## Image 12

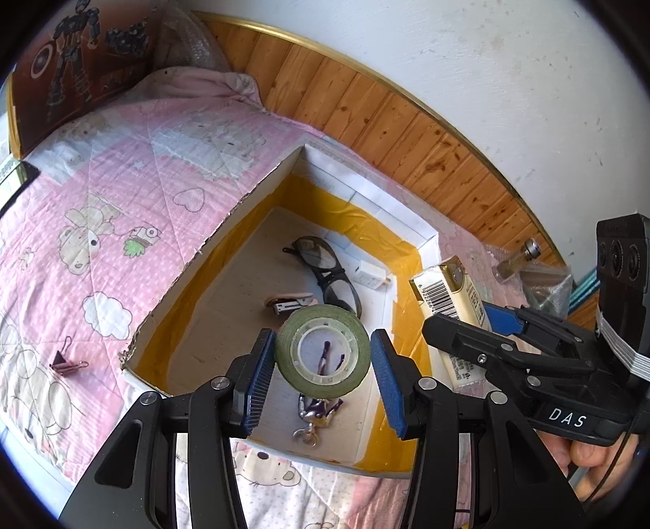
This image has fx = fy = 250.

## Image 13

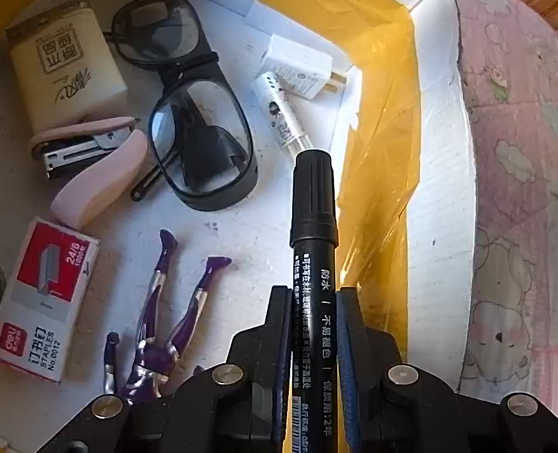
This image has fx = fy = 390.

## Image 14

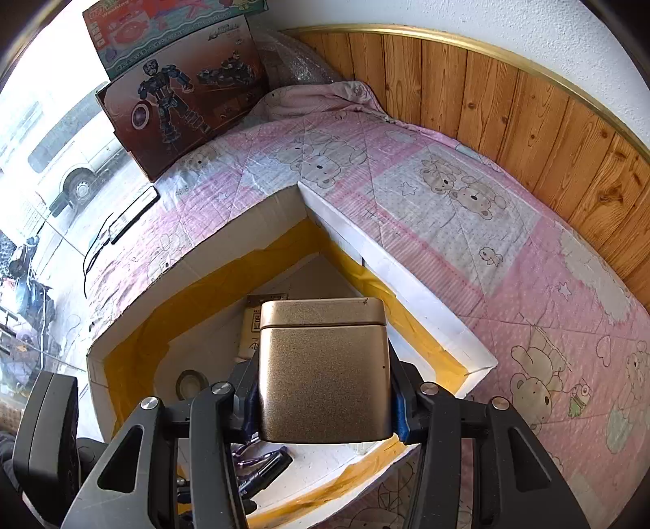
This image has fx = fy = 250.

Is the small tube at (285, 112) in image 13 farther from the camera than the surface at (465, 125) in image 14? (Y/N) N.
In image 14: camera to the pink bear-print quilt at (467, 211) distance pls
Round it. 33 centimeters.
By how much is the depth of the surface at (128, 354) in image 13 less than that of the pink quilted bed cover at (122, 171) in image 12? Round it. 10 centimeters.
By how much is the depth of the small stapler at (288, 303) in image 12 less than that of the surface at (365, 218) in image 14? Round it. 7 centimeters.
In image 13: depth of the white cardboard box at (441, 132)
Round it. 15 centimeters.
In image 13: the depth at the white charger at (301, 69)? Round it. 23 centimeters.
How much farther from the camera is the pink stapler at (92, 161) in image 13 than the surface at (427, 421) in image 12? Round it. 12 centimeters.
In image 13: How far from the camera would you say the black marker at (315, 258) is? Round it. 12 centimeters.
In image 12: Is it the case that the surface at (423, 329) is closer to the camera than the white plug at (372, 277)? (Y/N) Y.
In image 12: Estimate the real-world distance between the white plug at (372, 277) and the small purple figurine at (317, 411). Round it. 20 centimeters.
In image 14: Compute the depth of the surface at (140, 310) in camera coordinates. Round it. 20 centimeters.
